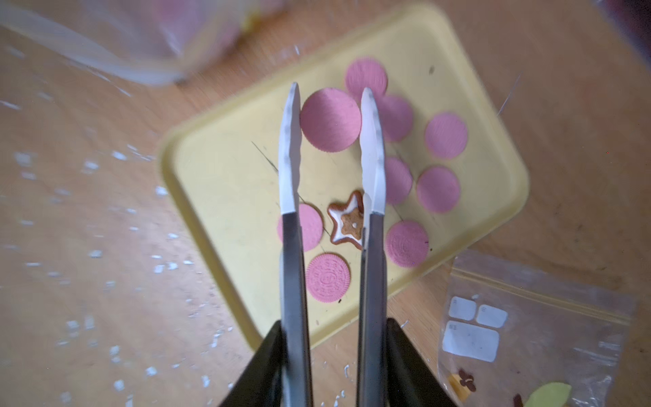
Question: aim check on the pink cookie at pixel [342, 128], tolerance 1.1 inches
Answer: no

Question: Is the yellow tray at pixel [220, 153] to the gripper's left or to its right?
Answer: Confirmed: left.

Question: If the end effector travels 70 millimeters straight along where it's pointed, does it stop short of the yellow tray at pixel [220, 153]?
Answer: yes

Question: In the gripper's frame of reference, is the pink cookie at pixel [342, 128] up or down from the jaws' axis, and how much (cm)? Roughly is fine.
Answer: It's 7 centimeters up in the gripper's frame.

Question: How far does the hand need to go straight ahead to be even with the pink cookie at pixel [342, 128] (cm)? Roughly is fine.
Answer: The pink cookie at pixel [342, 128]: 7 centimeters.

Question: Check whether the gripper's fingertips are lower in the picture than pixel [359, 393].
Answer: No.

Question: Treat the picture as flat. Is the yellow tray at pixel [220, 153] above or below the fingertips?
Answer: The yellow tray at pixel [220, 153] appears above the fingertips in the picture.

